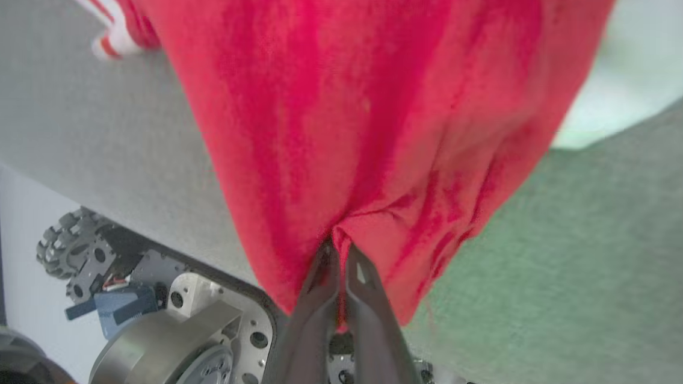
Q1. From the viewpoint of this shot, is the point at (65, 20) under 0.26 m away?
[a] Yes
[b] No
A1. [a]

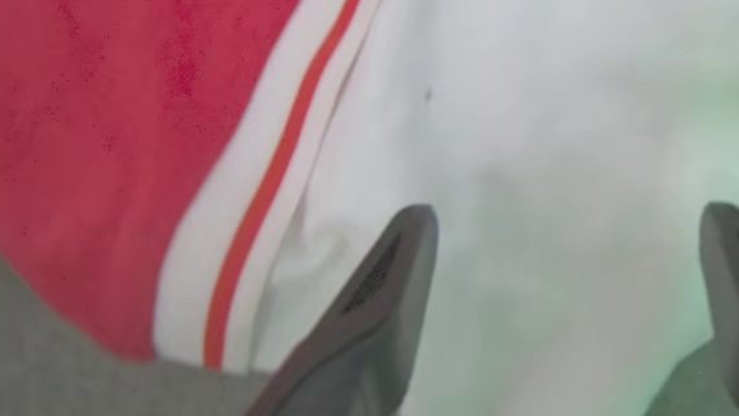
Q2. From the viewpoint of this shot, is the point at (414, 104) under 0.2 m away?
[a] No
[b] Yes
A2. [b]

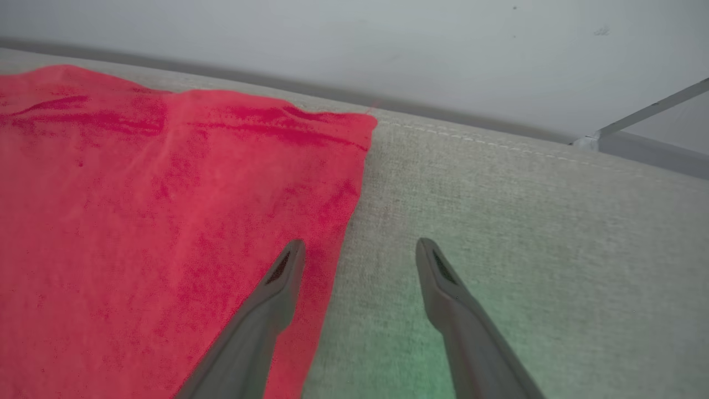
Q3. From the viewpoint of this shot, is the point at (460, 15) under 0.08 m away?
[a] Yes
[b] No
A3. [b]

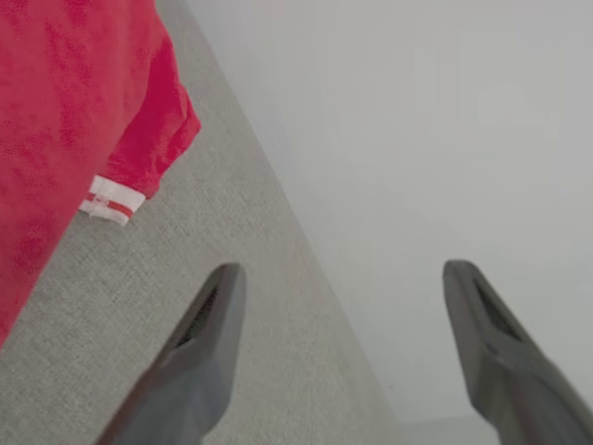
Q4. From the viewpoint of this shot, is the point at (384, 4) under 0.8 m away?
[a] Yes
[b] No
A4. [a]

